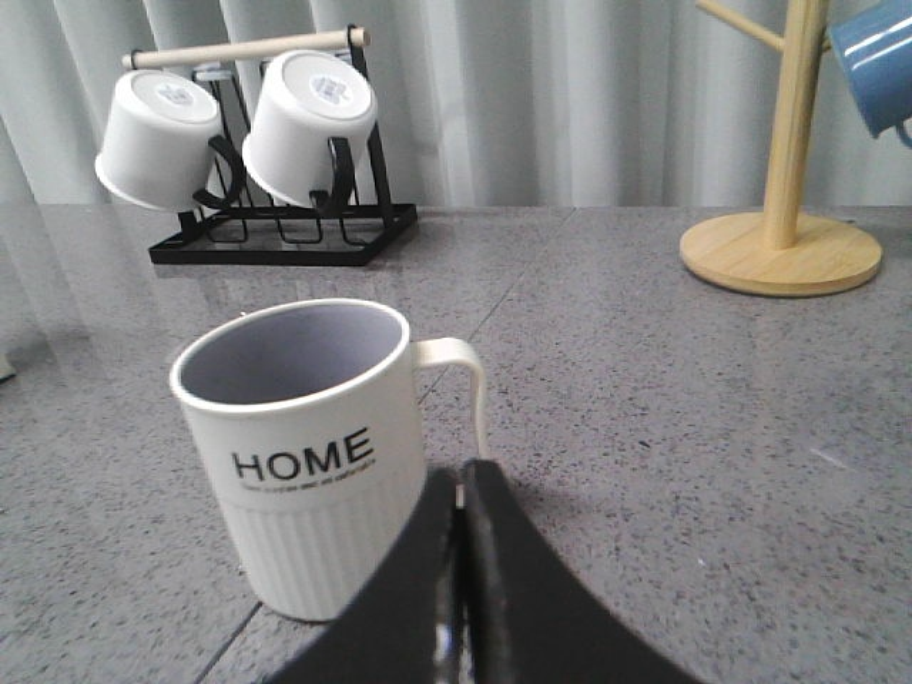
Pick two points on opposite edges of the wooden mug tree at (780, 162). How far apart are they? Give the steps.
True size: about 15.8 cm
Edge pixels: (780, 37), (780, 295)
Apparent size = 295 - 37 = 258 px
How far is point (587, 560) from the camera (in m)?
0.273
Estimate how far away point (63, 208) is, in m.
0.884
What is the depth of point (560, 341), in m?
0.434
